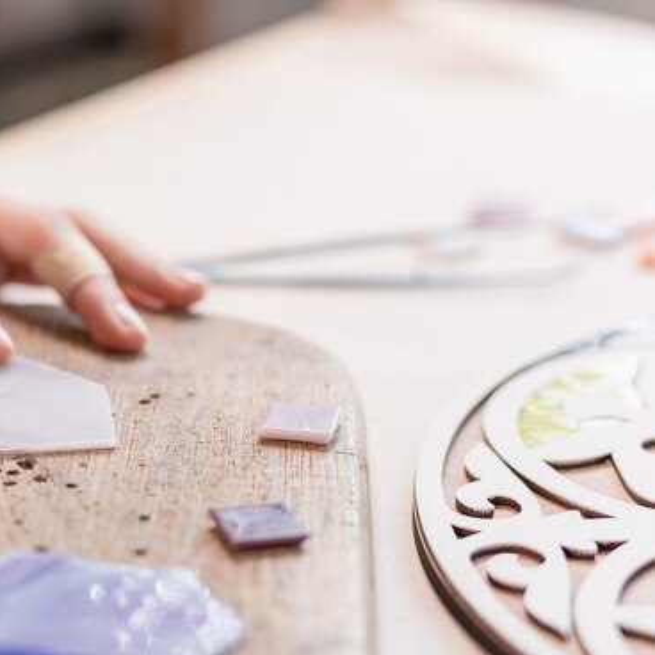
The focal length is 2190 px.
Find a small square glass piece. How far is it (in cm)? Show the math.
Location: (258, 525)
Edge pixels: (214, 520), (305, 529)
Span in the image = sqrt((305 - 214)^2 + (529 - 520)^2) = 91 px
Real span ≈ 2.2 cm
Distance = focal length * real span / span in the image = 2190 * 2.2 / 91 = 52.9 cm
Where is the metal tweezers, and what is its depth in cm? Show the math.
Location: (380, 276)
Edge pixels: (191, 266), (572, 266)
Span in the image = 572 - 191 = 381 px
Real span ≈ 12.4 cm
Distance = focal length * real span / span in the image = 2190 * 12.4 / 381 = 71.3 cm
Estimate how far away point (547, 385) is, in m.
0.601
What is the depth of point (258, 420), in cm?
57.3
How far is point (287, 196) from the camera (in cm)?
80.0
